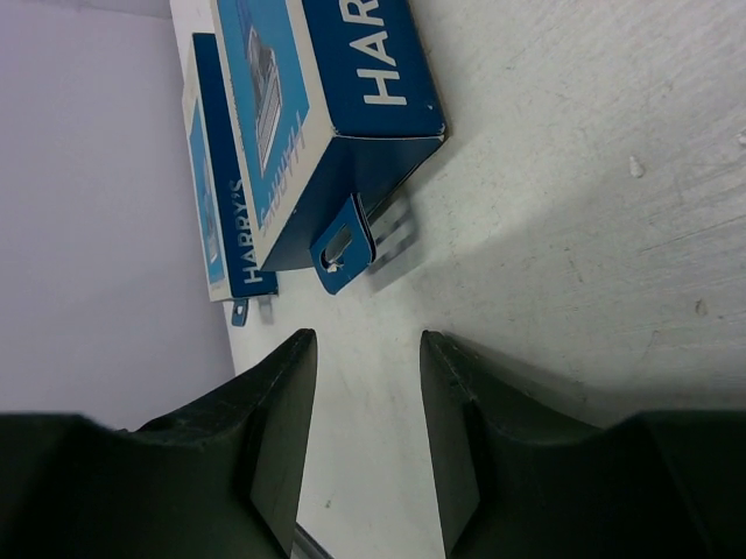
Still short of the blue pack located at column 338, row 119 after the jaws advance 4 cm straight ahead?
(a) Yes (b) No
(b)
What lateral offset separates the blue pack located at column 338, row 119 from the gripper's fingertips (centimetres)?
0.5 cm to the left
